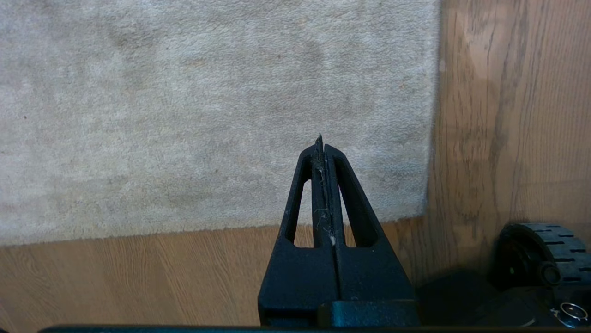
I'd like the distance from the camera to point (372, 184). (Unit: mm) approx. 477 millimetres
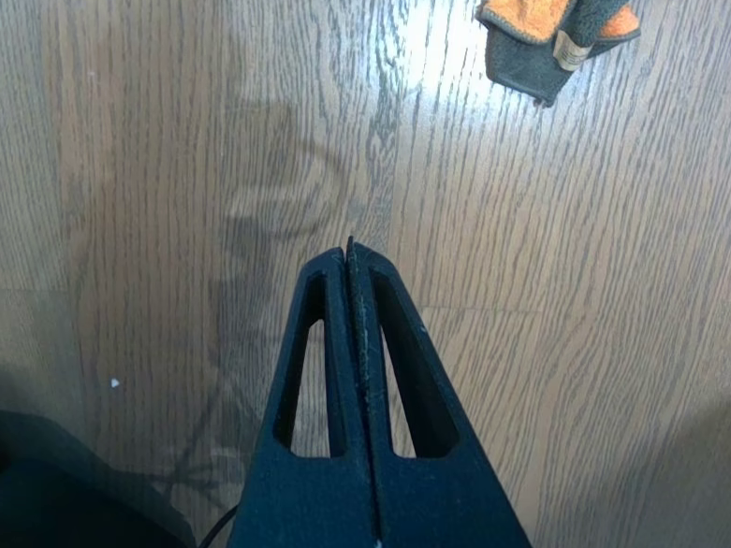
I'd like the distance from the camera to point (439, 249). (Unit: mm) approx. 464 millimetres
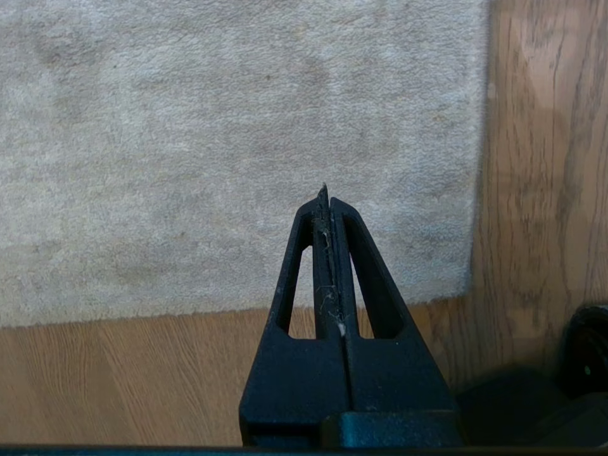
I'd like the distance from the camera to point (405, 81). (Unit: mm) approx. 426 millimetres
